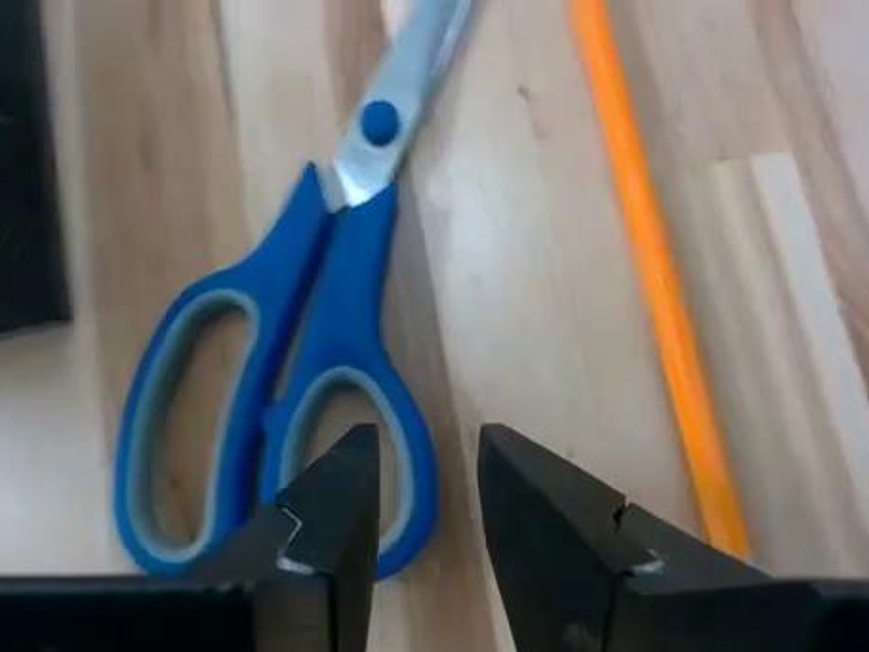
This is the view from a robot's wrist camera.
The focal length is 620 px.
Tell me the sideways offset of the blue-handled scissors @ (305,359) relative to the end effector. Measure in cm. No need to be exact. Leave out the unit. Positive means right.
-3
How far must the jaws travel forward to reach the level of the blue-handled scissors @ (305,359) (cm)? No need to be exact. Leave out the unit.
4
